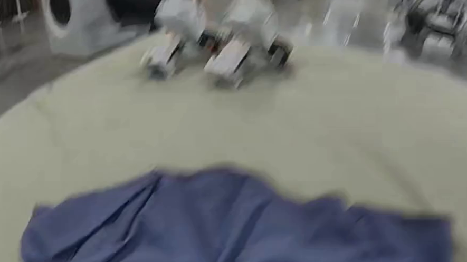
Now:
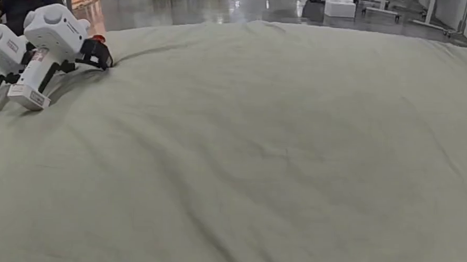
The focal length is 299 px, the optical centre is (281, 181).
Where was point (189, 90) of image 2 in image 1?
[381, 114]
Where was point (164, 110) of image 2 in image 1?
[370, 126]
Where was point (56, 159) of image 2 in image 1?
[287, 141]
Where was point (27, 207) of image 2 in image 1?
[276, 176]
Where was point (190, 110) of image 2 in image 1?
[391, 132]
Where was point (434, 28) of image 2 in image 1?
out of view
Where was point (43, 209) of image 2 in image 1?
[296, 181]
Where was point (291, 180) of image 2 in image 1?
out of view
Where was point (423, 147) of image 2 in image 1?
out of view
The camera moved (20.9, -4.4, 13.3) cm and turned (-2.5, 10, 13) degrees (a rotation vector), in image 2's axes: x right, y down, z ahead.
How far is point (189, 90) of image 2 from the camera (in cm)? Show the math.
Match in image 1: (381, 114)
Lens distortion: too large to triangulate
Depth ≈ 45.3 cm
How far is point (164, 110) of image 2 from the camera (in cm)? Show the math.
Match in image 1: (370, 126)
Lens distortion: too large to triangulate
Depth ≈ 40.4 cm
